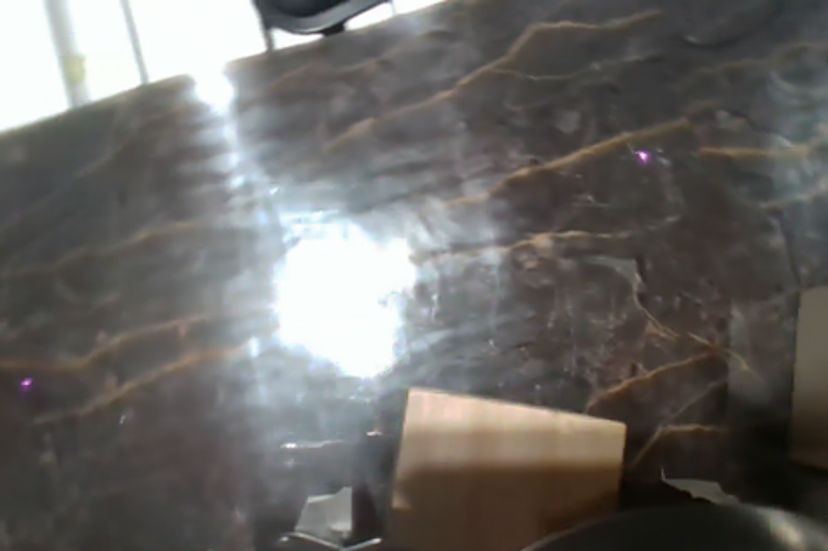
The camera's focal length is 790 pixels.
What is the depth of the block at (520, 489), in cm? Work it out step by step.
Real size ≈ 5.7 cm
Edge pixels: (397, 470), (614, 505)
Apparent size = √((614 − 397)² + (505 − 470)²) = 220 px
Depth = focal length × real size / apparent size = 790 × 5.7 / 220 = 20.5 cm
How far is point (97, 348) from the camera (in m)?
0.272
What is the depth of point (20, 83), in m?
0.283
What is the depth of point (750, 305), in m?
0.269
